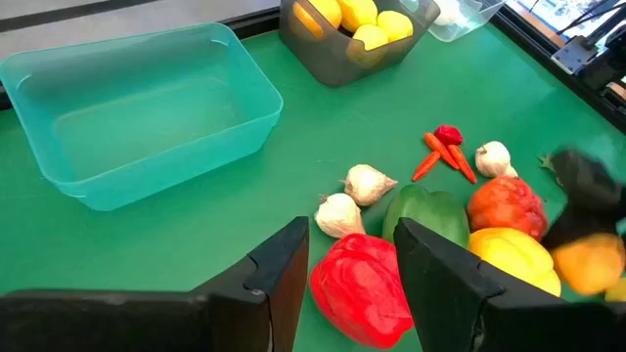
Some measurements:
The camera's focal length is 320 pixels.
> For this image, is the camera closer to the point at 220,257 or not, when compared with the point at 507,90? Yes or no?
Yes.
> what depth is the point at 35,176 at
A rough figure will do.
About 261 mm from the camera.
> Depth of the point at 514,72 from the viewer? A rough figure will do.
It's roughly 565 mm from the lens.
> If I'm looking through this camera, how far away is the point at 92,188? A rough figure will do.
The point at 92,188 sits about 221 mm away.
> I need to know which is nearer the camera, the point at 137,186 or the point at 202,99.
The point at 137,186, by the look of it.
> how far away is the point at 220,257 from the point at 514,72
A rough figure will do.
I'd say 587 mm.
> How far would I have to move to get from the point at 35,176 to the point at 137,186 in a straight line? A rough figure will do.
Around 91 mm, point to point.
